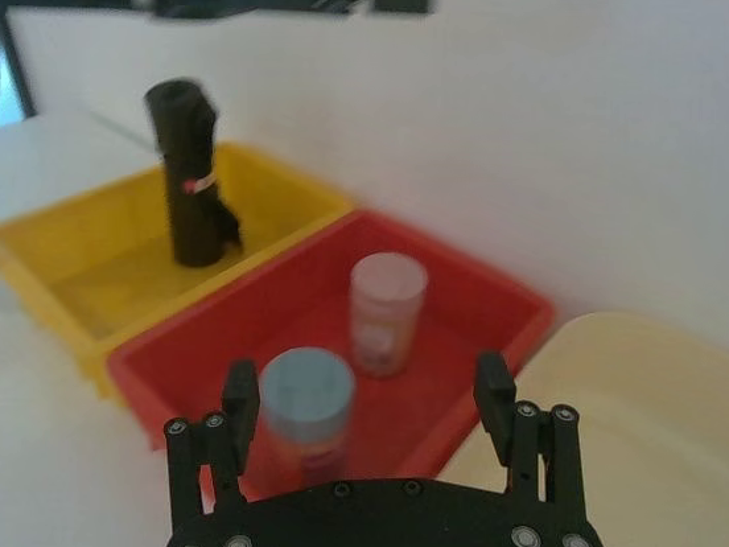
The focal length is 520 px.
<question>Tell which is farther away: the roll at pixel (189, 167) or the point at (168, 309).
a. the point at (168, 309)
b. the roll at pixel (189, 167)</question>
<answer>b</answer>
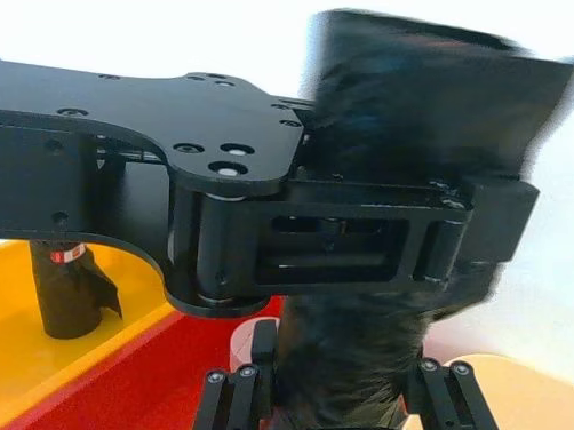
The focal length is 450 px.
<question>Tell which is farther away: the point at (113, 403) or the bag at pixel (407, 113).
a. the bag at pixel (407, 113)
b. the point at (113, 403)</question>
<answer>b</answer>
